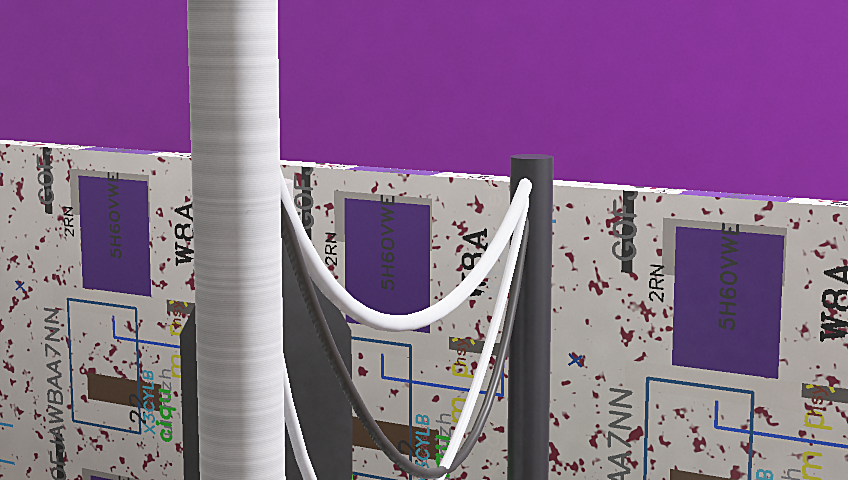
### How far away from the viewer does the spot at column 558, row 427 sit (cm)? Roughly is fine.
96 centimetres

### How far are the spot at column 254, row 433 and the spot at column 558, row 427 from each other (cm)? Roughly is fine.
53 centimetres

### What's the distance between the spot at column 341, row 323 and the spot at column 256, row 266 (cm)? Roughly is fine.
33 centimetres

